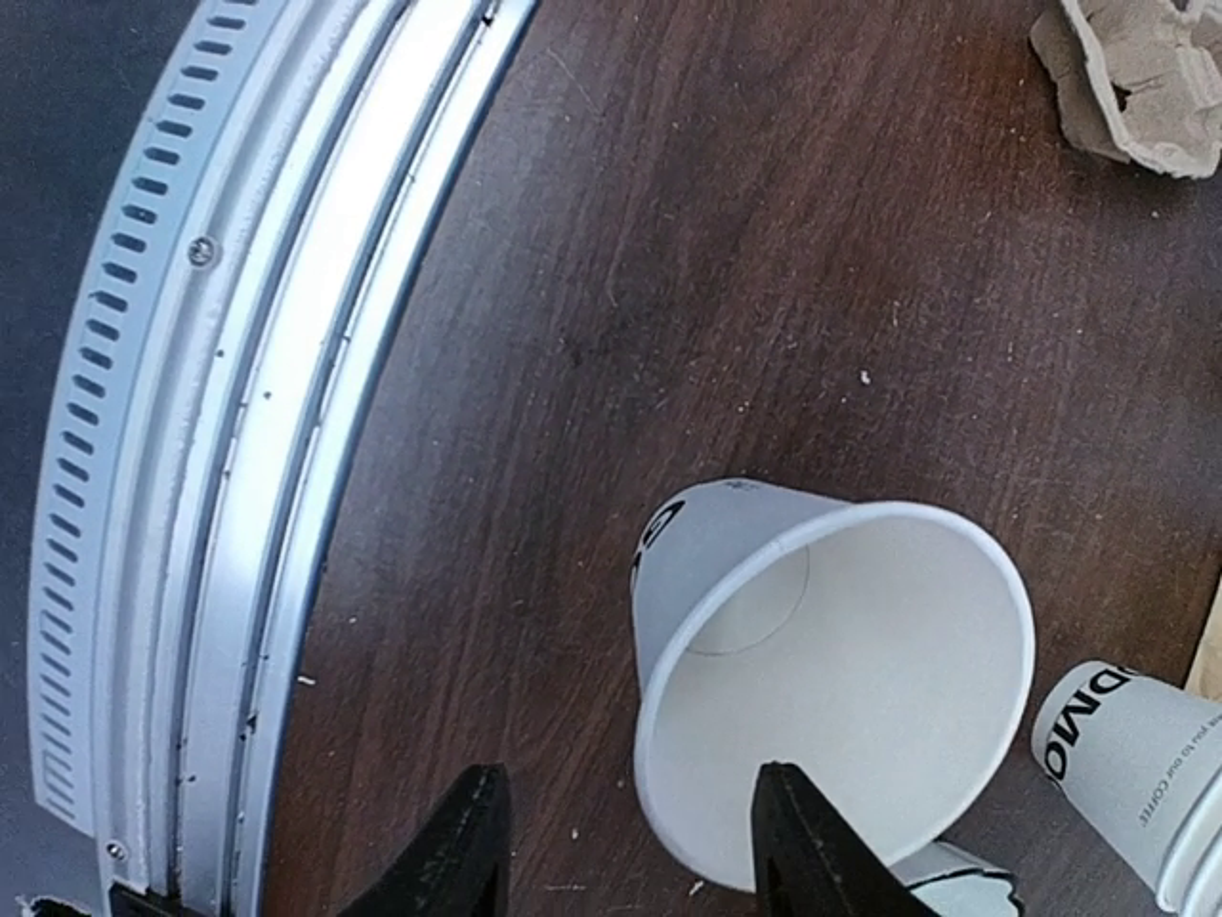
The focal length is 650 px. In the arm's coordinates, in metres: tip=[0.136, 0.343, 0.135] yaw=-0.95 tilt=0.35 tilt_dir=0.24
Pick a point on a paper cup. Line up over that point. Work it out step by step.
Paper cup: at (846, 640)
Where the gripper would land: (579, 585)
Error right in the image: about 0.072 m
Error up in the image: about -0.006 m
Image right, in the arm's axes = (cos(yaw), sin(yaw)) = (cos(-0.95), sin(-0.95)) = (0.582, -0.813)
Image up, in the arm's axes = (-sin(yaw), cos(yaw)) = (0.813, 0.582)
Move = error right * image right + error up * image up = 0.072 * (0.582, -0.813) + (-0.006) * (0.813, 0.582) = (0.037, -0.062) m
New position = tip + move = (0.136, 0.343) + (0.037, -0.062) = (0.173, 0.281) m
Length of the move = sqrt(0.037^2 + (-0.062)^2) = 0.072 m
Already lined up (within 0.02 m)? 0.072 >= 0.02, so no
